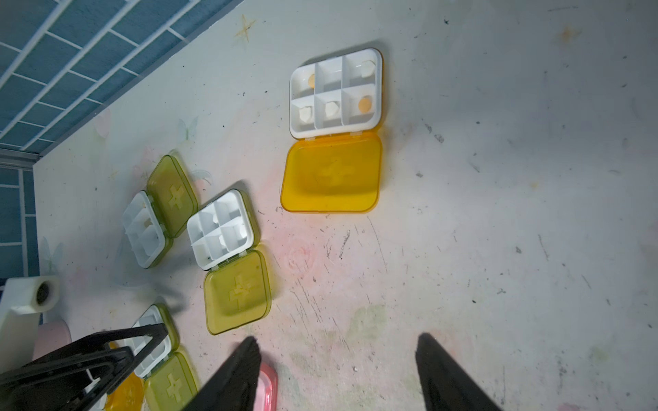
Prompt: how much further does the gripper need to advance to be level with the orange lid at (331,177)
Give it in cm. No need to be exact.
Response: Roughly 16 cm

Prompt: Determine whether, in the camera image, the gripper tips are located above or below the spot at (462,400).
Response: Above

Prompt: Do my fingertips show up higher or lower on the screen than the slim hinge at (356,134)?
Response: Lower

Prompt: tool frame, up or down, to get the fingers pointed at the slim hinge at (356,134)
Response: Up

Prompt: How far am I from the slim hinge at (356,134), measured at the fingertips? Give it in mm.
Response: Roughly 172 mm

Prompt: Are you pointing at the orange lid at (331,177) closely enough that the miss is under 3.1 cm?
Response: Yes

